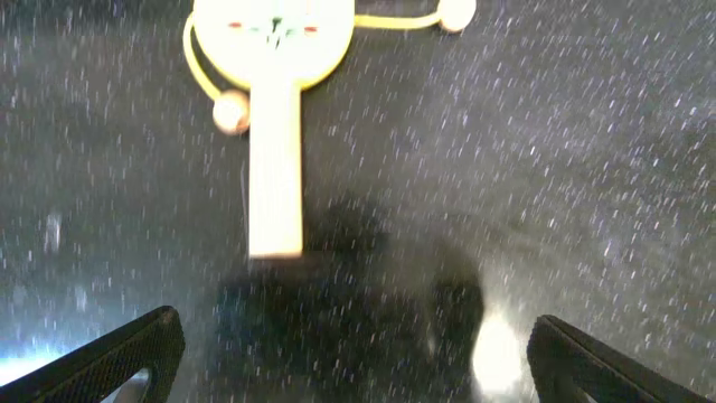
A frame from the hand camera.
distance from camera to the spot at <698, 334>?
12 cm
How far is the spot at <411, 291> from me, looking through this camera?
12 cm
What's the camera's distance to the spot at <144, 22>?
12 cm
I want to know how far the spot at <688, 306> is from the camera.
12 cm
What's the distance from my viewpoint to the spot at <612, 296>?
12 cm
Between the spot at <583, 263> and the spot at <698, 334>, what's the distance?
5 cm
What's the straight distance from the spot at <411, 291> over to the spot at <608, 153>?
8 cm
